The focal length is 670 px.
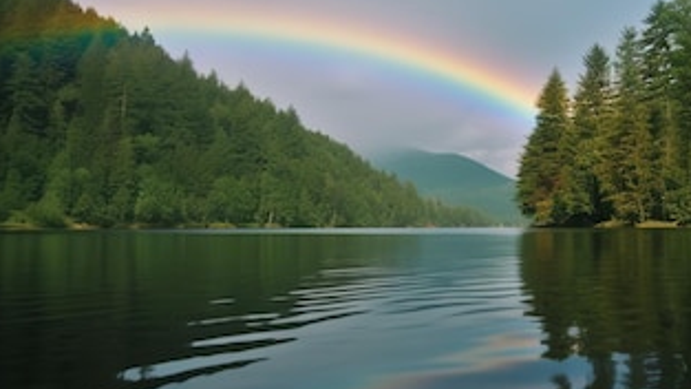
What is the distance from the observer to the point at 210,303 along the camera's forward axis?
1474 cm

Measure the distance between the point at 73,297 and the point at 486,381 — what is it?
11.9 m

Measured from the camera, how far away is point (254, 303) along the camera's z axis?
14.7 m

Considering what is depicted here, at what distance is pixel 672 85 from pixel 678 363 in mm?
73431

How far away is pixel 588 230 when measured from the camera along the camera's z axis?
67.6 metres

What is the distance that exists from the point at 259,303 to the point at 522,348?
7.22 meters

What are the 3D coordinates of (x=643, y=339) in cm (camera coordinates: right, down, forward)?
(405, 198, 866)

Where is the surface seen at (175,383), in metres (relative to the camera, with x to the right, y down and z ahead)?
(-1.73, 1.99, 7.62)

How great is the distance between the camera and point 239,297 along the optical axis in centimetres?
1601

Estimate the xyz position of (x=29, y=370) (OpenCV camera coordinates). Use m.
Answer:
(-3.51, 2.00, 8.56)

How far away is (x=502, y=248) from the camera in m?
38.4

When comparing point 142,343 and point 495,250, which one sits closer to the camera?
point 142,343

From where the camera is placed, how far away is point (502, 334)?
9783 millimetres

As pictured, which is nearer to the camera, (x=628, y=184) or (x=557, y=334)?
(x=557, y=334)

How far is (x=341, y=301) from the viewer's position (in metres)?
14.7

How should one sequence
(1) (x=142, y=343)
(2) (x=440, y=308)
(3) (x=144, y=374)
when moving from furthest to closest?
(2) (x=440, y=308), (1) (x=142, y=343), (3) (x=144, y=374)

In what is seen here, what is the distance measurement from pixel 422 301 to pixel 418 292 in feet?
5.85

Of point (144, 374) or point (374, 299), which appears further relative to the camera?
point (374, 299)

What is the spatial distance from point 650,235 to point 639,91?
31.5m

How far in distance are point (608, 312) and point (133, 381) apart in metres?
7.68

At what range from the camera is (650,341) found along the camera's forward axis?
848 cm

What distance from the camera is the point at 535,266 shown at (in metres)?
23.3

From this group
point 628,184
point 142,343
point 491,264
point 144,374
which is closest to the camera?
point 144,374
